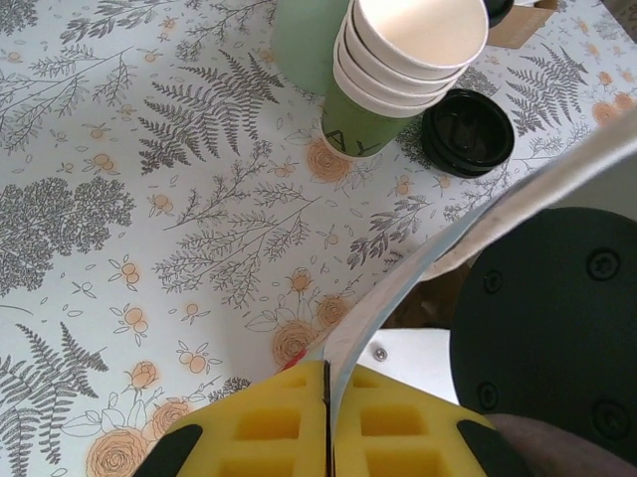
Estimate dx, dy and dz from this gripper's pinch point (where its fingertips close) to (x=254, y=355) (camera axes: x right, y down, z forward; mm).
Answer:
(-56, 59, 216)

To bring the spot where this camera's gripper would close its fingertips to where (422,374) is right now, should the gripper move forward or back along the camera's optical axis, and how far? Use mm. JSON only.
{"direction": "forward", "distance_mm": 63}

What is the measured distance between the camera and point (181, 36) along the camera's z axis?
367 millimetres

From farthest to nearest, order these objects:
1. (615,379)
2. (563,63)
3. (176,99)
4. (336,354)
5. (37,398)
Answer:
1. (563,63)
2. (176,99)
3. (37,398)
4. (336,354)
5. (615,379)

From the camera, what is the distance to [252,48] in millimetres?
381

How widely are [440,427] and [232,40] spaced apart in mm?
403

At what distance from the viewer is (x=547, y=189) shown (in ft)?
0.26

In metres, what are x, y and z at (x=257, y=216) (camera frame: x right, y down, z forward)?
(-0.056, -0.020, 0.339)

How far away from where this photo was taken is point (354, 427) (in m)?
0.06

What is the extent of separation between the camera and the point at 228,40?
37.7 centimetres

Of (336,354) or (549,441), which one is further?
(336,354)

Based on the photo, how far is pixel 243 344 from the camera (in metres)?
0.31

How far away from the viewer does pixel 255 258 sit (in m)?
0.33

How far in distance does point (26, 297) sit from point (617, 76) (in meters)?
0.69

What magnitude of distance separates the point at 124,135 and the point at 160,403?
22.2 cm

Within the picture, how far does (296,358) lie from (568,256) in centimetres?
26.7

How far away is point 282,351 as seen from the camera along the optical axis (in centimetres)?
31.5

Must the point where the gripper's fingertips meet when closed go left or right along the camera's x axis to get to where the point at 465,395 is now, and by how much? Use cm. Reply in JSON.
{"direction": "right", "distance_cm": 3.3}

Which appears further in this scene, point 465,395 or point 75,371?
point 75,371

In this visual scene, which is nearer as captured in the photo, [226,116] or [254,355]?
[254,355]

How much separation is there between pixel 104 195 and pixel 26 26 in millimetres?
171

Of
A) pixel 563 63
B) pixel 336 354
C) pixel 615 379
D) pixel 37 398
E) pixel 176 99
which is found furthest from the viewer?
pixel 563 63

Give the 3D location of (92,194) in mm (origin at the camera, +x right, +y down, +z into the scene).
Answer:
(-187, -36, 312)

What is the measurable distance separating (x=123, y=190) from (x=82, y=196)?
31 millimetres

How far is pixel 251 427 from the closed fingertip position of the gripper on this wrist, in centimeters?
2.7

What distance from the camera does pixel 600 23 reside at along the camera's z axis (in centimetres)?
51.5

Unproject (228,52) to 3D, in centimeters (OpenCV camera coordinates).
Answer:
(-9.1, -18.2, 37.4)
